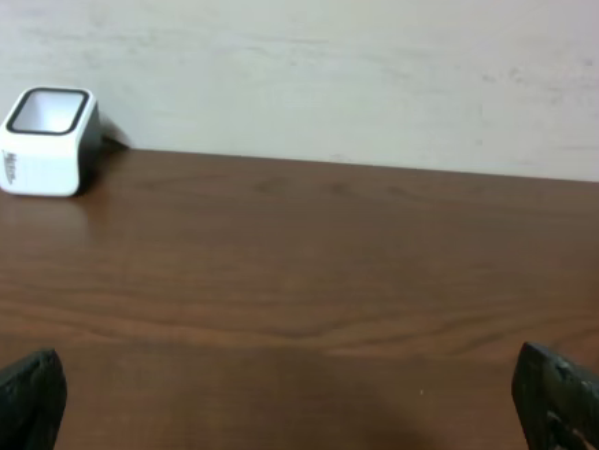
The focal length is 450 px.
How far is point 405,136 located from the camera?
591 millimetres

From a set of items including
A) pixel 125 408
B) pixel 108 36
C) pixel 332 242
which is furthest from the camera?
pixel 108 36

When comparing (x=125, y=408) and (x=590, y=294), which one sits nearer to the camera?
(x=125, y=408)

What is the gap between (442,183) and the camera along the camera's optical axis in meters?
0.582

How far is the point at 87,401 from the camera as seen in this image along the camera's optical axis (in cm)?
26.3

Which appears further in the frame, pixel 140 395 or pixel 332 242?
pixel 332 242

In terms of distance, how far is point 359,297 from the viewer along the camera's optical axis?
370 mm

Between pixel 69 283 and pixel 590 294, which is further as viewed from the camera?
pixel 590 294

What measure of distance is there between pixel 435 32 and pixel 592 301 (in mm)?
335

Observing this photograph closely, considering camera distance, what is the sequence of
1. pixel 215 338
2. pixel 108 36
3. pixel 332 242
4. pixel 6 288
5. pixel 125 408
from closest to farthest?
pixel 125 408, pixel 215 338, pixel 6 288, pixel 332 242, pixel 108 36

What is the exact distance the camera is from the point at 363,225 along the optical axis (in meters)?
0.470

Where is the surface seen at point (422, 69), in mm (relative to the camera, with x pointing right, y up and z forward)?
(150, 190, 547)

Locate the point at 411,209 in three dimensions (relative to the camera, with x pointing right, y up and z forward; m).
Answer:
(0.127, 0.018, 0.510)

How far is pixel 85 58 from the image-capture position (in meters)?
0.524

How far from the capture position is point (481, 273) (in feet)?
1.362

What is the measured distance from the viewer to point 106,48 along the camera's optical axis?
519 mm

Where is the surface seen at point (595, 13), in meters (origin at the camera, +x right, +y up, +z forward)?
(0.342, 0.245, 0.523)

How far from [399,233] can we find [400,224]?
0.021 metres

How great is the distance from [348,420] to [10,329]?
0.788 feet

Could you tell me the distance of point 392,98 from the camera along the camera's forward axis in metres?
0.564

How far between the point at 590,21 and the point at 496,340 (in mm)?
420

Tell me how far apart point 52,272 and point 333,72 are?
1.253 ft

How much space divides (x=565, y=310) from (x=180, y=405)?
318 mm
